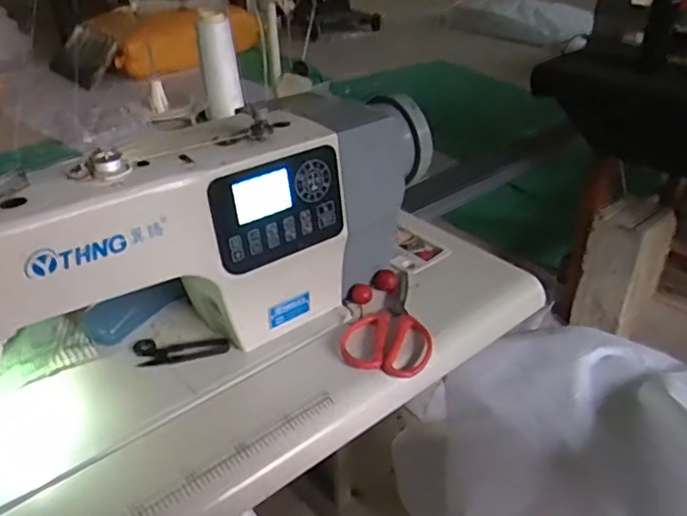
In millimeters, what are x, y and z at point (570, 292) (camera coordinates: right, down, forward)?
(696, 105, 1882)

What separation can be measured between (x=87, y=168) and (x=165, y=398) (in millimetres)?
245

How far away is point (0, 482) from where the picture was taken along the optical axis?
54.5cm

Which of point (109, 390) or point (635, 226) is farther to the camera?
point (635, 226)

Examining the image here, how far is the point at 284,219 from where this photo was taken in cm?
63.9

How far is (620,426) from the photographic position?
33.08 inches

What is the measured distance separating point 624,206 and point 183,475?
148.3 centimetres

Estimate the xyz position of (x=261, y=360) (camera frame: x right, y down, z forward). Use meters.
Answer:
(-0.090, 0.112, 0.674)

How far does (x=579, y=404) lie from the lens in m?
0.897

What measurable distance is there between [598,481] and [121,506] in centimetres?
59.3

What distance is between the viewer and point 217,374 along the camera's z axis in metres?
0.661

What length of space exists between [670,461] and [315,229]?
52.7 centimetres

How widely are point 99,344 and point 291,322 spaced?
0.220 metres

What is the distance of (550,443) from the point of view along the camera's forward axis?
87.7 cm

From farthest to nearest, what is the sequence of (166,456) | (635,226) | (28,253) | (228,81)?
(635,226), (228,81), (166,456), (28,253)

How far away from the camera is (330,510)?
4.304ft

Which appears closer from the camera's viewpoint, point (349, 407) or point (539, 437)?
point (349, 407)

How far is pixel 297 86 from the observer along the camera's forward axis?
995 mm

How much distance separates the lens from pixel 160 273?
0.576 metres

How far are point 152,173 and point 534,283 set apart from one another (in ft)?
1.670

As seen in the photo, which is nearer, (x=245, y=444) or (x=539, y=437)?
(x=245, y=444)

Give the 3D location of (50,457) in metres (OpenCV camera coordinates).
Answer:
(-0.275, 0.186, 0.574)

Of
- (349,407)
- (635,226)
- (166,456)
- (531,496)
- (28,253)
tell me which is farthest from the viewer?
(635,226)
